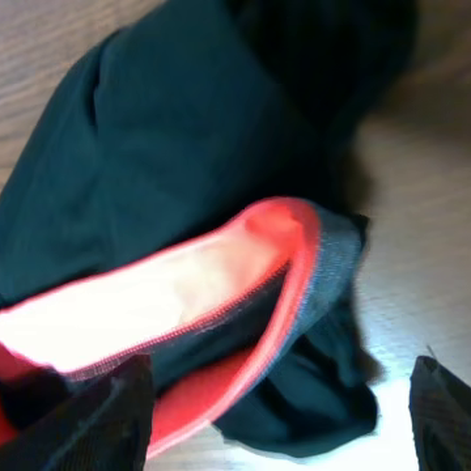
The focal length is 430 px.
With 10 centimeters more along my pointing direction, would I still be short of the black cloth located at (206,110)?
yes
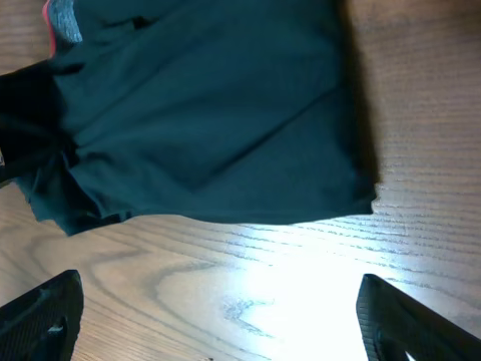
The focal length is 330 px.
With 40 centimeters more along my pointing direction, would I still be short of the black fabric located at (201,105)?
no
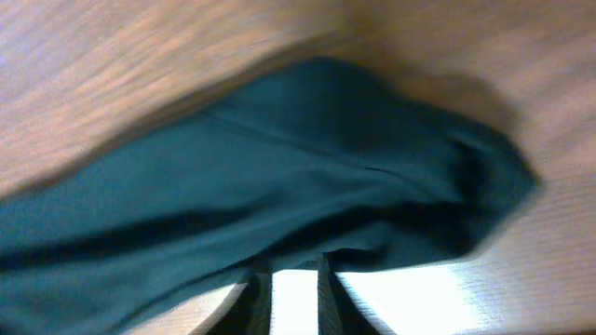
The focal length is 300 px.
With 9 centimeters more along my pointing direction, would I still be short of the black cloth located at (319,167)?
no
